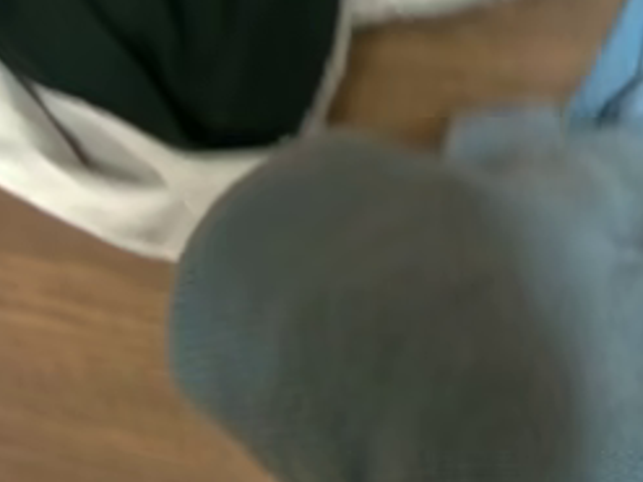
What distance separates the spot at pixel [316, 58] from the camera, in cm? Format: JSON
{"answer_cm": 23.3}
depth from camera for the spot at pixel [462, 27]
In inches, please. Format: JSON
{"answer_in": 12.1}
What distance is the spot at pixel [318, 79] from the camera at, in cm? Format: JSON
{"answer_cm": 23.6}
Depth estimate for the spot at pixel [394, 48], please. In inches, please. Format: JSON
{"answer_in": 12.5}
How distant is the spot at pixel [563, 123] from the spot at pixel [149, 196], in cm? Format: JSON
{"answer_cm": 14.1}
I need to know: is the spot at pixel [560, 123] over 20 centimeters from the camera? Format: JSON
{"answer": true}
